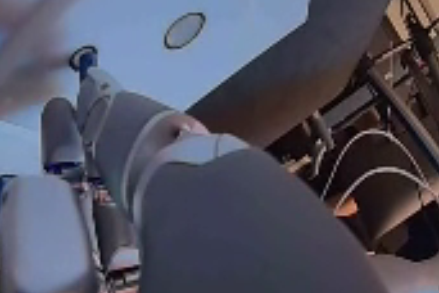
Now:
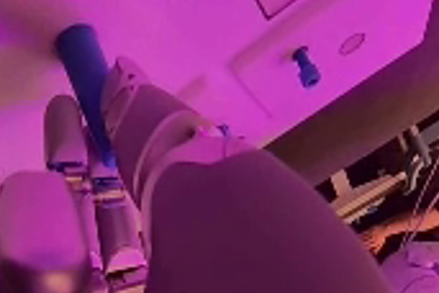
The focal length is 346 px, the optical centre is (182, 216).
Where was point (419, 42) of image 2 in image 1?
[302, 24]
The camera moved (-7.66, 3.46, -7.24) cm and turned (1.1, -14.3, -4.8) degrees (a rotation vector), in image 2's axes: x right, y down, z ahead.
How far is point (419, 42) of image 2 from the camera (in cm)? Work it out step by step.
Same point in image 1: (302, 24)
Lens distortion: too large to triangulate
Depth ≈ 28.5 cm
